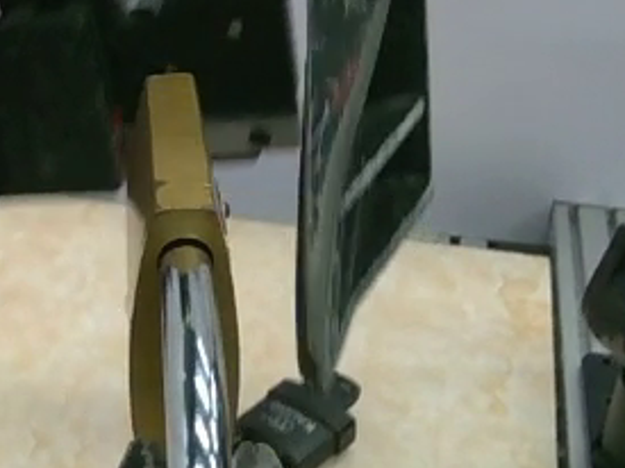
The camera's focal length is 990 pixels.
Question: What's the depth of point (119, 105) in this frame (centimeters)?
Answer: 25.4 cm

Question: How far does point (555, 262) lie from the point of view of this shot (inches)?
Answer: 30.5 in

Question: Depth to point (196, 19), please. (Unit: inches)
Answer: 9.2 in

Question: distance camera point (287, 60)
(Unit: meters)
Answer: 0.244 m

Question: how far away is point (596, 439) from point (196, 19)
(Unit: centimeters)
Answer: 43.1 cm

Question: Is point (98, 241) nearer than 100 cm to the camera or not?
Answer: yes

